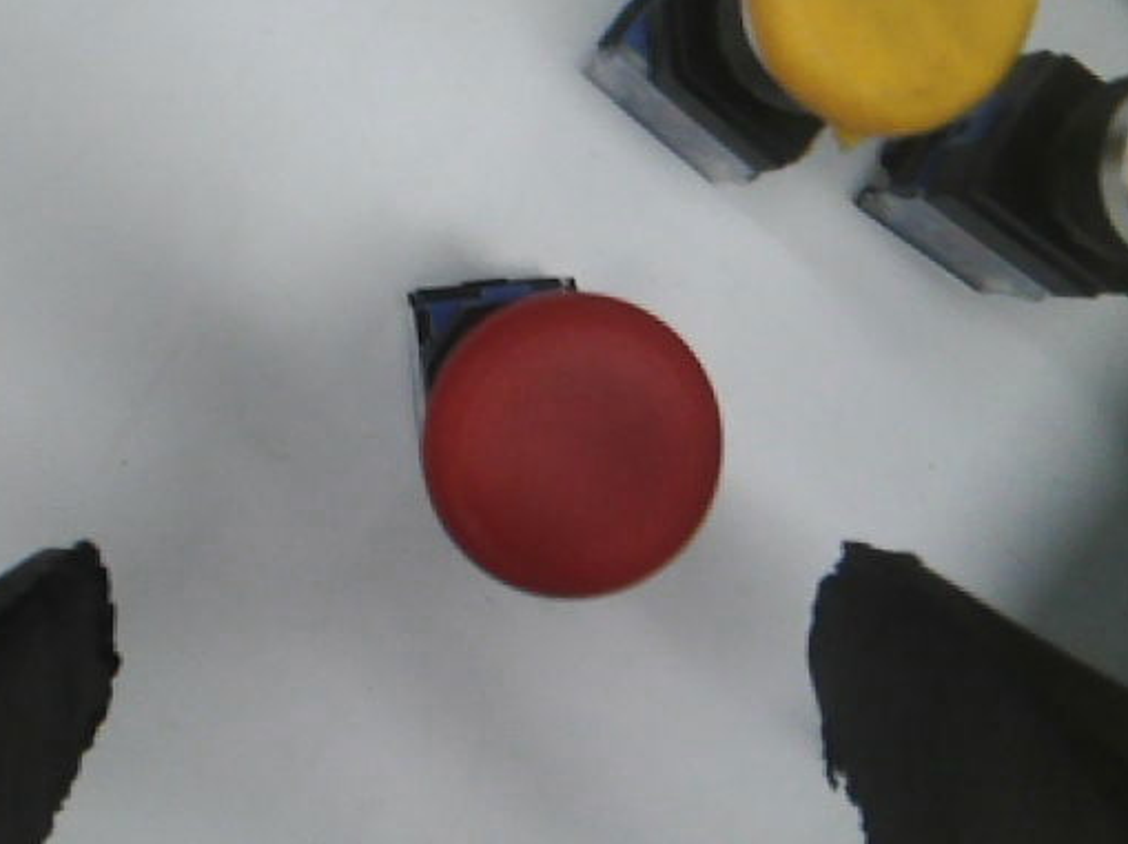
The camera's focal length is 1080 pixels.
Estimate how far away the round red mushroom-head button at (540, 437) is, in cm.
13.6
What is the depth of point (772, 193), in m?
0.212
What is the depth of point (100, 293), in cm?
19.6
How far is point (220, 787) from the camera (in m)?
0.208
